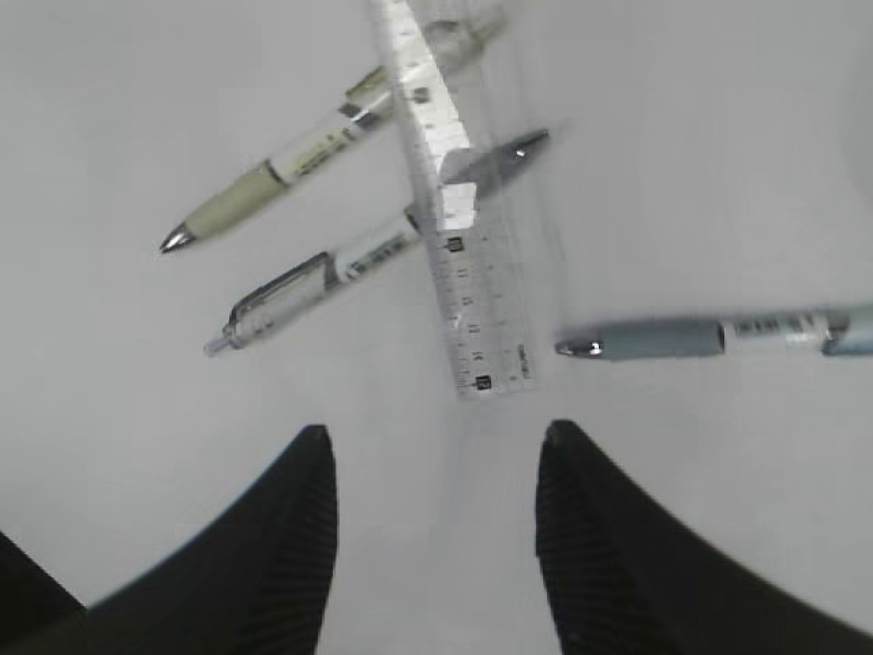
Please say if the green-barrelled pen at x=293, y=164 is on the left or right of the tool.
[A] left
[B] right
[A]
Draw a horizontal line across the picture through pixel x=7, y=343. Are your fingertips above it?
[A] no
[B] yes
[A]
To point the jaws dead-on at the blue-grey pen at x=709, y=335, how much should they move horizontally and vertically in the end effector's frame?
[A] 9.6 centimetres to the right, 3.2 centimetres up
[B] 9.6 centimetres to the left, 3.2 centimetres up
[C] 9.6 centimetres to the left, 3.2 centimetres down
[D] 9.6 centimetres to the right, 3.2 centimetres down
[D]
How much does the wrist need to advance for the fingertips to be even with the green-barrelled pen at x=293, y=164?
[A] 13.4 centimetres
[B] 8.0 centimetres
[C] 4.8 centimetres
[A]
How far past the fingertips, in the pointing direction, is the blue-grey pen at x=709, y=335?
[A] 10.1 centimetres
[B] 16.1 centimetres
[A]
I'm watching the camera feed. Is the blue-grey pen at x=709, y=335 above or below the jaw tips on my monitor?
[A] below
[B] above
[B]
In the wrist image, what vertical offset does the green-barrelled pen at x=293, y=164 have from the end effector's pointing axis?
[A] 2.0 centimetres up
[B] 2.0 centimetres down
[A]
